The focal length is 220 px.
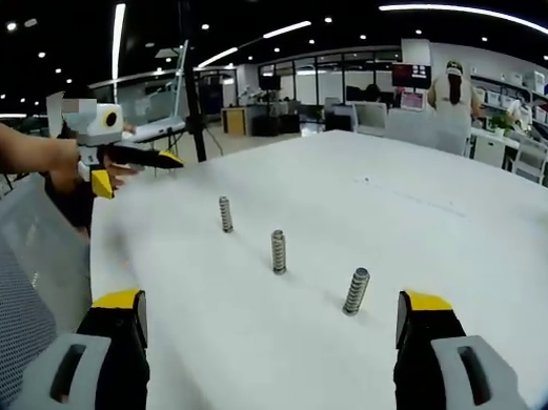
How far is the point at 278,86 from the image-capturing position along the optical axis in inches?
188.58

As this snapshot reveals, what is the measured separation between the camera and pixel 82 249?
289 mm

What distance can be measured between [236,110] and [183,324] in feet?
18.053

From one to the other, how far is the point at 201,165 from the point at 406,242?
25.21 inches

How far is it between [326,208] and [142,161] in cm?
33.5

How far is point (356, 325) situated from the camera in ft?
0.609

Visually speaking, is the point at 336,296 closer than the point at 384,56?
Yes

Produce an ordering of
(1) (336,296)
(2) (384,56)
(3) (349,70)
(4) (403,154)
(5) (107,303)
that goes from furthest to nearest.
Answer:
1. (3) (349,70)
2. (2) (384,56)
3. (4) (403,154)
4. (1) (336,296)
5. (5) (107,303)

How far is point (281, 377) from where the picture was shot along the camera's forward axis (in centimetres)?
14.4

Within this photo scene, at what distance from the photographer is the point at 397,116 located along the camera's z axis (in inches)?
39.68

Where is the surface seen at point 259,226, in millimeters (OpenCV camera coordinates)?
(-24, 35, 360)

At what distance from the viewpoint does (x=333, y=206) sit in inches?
16.05

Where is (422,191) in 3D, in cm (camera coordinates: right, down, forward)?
(35.0, -2.8, 44.2)

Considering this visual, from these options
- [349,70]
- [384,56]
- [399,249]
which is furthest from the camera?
[349,70]

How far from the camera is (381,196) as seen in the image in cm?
43.7

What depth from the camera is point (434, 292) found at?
19.9 cm

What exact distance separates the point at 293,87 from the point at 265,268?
20.768 ft

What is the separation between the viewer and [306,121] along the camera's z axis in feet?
18.106

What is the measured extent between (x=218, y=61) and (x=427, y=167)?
6.407 metres

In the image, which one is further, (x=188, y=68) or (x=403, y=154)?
(x=403, y=154)

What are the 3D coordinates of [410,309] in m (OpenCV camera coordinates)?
(0.063, 0.048, 0.079)

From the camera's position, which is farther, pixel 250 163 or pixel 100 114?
pixel 250 163

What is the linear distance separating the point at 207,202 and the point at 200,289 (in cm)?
24.5
